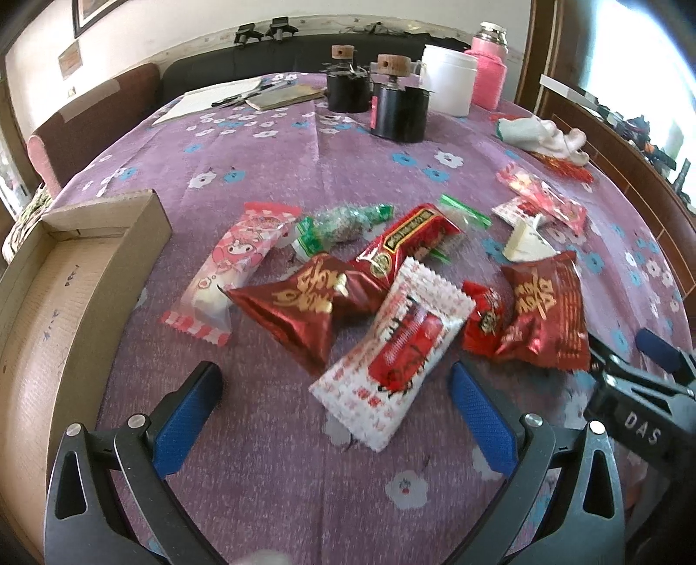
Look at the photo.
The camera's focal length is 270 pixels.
**Question:** Please report the distance between the lens and point (146, 98). A rough figure will do.
**Answer:** approx. 98cm

**Question:** Point (226, 223) — depth? A rough figure will do.
**Answer:** approx. 17cm

**Question:** Tell me the distance from the viewpoint to point (483, 150). A rough figure will do.
**Answer:** approx. 23cm

**Question:** Taking depth into account, what's the distance between point (161, 190) and point (245, 150)? A rough figure will do.
**Answer:** approx. 9cm

